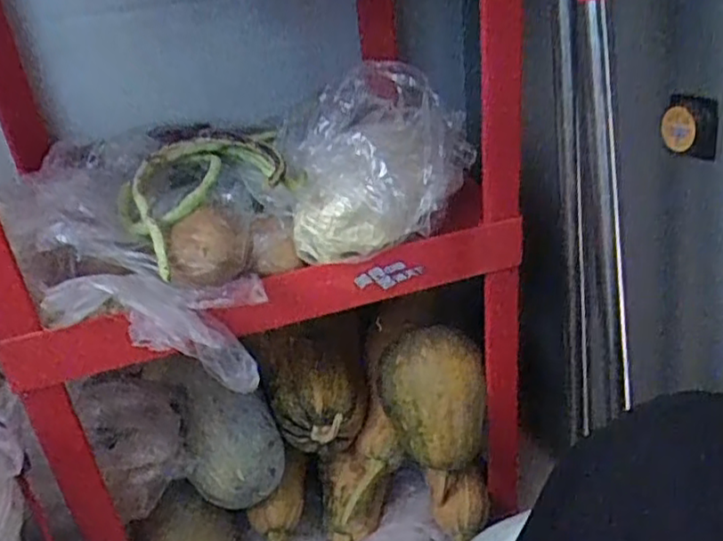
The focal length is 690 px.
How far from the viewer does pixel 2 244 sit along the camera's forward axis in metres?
0.566

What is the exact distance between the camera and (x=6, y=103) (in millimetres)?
876

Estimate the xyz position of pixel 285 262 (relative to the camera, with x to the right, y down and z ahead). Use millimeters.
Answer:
(-73, -7, 658)

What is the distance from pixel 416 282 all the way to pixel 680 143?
301 mm

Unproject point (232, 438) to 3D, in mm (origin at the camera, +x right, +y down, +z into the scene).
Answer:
(-149, 194, 794)

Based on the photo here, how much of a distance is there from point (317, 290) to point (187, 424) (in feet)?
0.804

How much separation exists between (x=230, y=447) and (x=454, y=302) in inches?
12.20

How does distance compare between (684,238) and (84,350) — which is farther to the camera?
(684,238)

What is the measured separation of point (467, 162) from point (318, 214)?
0.266 m

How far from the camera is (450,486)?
827 mm

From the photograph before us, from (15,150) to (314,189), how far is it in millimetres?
487

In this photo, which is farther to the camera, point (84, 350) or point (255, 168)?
point (255, 168)

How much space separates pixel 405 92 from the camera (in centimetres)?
65.6

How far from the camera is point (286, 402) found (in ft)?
2.741

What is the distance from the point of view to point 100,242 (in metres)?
0.590

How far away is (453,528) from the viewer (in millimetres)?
835

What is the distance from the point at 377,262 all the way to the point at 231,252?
14.6cm

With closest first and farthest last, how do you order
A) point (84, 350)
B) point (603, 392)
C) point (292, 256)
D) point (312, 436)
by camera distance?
point (84, 350) < point (292, 256) < point (312, 436) < point (603, 392)

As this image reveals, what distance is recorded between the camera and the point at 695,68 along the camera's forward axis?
621 millimetres

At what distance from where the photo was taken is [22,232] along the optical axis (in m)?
0.610

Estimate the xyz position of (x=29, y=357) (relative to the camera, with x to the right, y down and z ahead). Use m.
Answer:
(-0.285, 0.074, 0.589)

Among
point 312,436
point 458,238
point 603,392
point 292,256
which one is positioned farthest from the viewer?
point 603,392

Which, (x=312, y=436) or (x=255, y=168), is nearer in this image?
(x=255, y=168)
